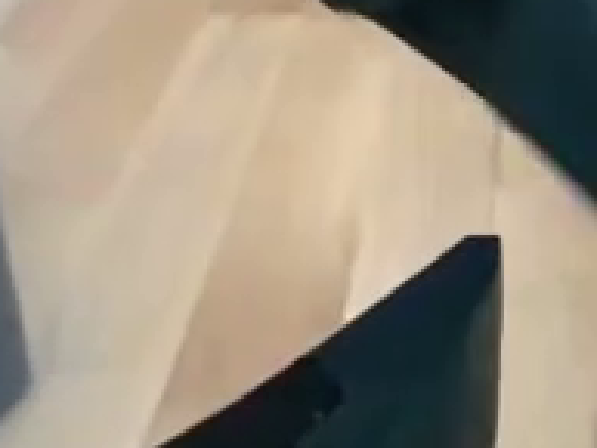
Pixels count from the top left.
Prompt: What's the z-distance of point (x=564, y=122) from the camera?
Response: 10.7 centimeters.

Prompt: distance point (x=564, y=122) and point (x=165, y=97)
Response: 35.6 centimeters.

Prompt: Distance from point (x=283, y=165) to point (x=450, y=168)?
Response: 6.4 centimeters.

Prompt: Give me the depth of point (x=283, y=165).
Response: 40.2 centimeters.

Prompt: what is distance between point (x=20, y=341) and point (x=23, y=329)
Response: 0.4 centimeters.

